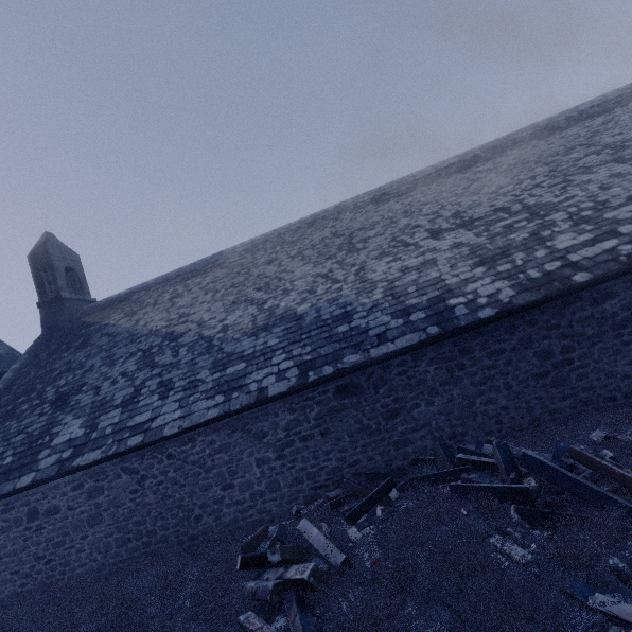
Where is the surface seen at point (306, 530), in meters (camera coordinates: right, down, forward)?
(-0.15, 3.78, 6.00)

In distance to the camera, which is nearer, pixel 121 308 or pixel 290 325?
pixel 290 325

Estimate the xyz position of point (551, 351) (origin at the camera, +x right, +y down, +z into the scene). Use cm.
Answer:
(494, 74, 698)

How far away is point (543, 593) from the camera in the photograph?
11.2 ft

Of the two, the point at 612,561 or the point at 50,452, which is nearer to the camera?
the point at 612,561

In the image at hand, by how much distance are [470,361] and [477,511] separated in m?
3.04

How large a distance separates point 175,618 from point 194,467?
3.04 m

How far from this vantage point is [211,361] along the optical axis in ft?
30.8

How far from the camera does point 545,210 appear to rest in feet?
29.8

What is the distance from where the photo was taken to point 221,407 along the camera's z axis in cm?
791

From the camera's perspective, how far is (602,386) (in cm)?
680

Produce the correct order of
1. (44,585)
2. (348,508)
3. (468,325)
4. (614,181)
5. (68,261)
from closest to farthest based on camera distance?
(348,508)
(468,325)
(44,585)
(614,181)
(68,261)

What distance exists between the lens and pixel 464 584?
379cm

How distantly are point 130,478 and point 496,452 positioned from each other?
8.04m

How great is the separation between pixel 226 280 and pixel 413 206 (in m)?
7.40

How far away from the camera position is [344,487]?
7136 millimetres

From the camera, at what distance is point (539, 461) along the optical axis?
5070 mm

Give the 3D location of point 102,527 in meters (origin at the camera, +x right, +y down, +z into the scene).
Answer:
(-5.08, 5.04, 8.24)

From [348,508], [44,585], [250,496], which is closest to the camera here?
[348,508]

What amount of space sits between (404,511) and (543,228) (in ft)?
24.7

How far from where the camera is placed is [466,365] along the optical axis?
23.7 ft

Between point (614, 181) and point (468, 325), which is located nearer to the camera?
point (468, 325)

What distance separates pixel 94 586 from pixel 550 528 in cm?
896
